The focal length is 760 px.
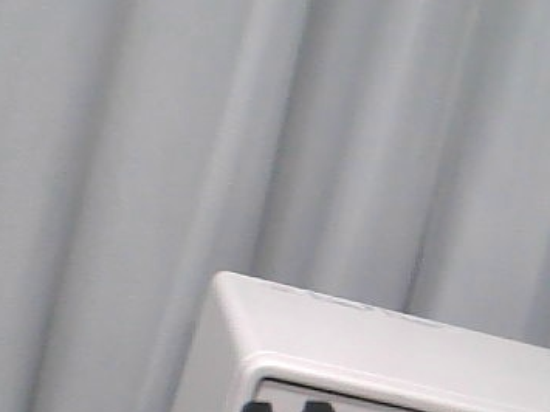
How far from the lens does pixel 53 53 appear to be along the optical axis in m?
0.579

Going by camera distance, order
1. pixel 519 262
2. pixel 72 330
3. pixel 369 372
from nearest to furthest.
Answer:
pixel 369 372 < pixel 72 330 < pixel 519 262

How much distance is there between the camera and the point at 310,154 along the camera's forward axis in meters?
0.660

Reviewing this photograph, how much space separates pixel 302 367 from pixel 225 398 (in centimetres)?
4.0

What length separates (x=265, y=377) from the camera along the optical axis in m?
0.315

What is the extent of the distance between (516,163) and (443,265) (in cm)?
10.9

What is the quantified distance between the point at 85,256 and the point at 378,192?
0.808ft

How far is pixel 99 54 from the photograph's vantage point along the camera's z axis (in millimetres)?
597

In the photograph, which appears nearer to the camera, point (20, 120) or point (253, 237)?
point (20, 120)

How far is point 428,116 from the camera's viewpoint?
2.180 feet

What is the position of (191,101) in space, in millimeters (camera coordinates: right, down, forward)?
(-66, -83, 613)

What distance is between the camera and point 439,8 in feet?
2.125

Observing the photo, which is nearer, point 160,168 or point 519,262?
point 160,168

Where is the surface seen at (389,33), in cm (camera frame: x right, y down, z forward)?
(9.6, -14.4, 64.3)

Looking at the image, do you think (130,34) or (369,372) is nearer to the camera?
(369,372)

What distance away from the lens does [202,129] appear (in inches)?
24.28

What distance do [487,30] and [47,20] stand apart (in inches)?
14.47

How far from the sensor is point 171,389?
61.7cm

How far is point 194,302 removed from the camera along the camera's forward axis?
24.09 inches

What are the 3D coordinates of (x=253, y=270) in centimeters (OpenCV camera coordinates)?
(-1.9, 5.6, 65.9)

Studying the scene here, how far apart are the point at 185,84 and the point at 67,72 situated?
89mm

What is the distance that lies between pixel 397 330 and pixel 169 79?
0.918ft

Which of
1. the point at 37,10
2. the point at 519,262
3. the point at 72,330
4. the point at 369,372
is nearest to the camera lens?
the point at 369,372
